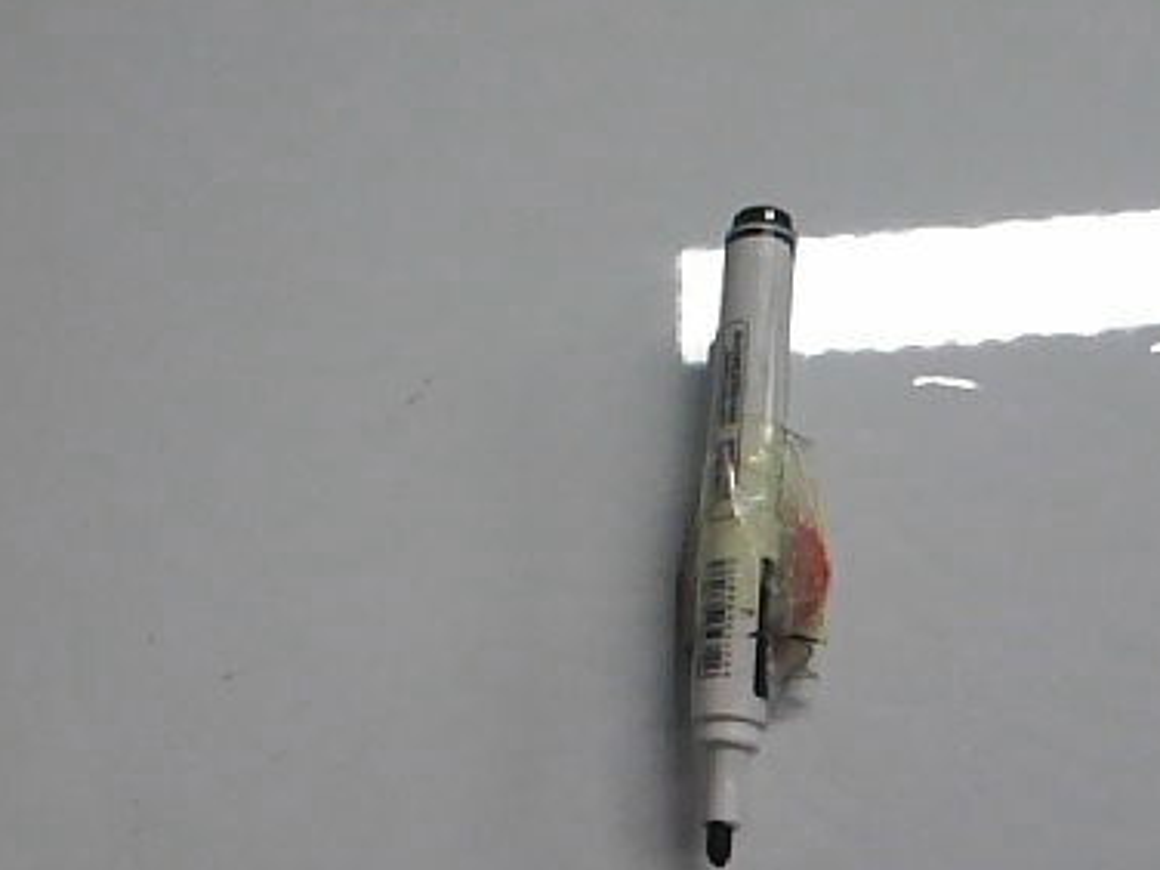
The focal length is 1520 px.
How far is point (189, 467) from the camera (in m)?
0.325
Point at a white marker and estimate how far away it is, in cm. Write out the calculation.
Location: (738, 535)
Edges: (724, 862), (751, 209)
Span in pixels = sqrt((751 - 724)**2 + (862 - 209)**2) = 654 px
Physical span ~ 13.3 cm
Distance from the camera = focal length * physical span / span in pixels = 1520 * 13.3 / 654 = 30.9 cm
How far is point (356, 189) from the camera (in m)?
0.354
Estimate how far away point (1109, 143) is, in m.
0.358
